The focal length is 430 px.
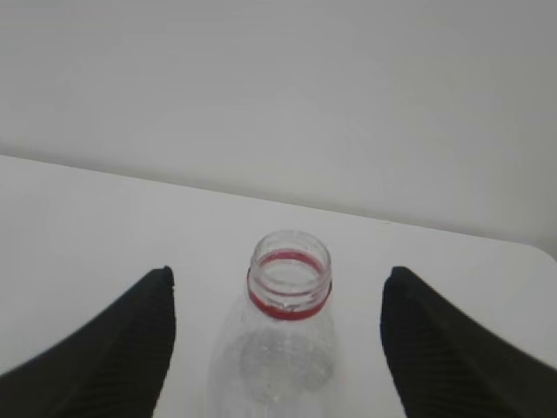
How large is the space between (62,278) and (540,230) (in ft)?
1.726

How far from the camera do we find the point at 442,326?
0.283ft

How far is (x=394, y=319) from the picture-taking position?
0.109m

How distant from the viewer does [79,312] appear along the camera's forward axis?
387mm

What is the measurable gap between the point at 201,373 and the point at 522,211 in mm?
392

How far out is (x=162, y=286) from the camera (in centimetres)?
10.8

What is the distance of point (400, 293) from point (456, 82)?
0.367 m

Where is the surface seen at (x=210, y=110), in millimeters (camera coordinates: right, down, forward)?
(-80, -95, 488)

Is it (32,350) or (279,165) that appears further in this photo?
(279,165)

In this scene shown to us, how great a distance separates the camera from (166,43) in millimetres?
449

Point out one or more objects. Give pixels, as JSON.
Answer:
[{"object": "uncapped Nongfu Spring water bottle", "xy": [283, 349]}]

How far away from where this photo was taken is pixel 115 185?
53.9 centimetres

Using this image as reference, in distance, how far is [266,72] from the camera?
1.468 feet

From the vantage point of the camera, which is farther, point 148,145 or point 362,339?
point 148,145

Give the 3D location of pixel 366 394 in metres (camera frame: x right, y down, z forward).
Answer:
(0.069, 0.161, 0.343)

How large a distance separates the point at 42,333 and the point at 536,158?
50.4cm

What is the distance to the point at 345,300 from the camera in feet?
1.372

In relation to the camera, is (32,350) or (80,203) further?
(80,203)
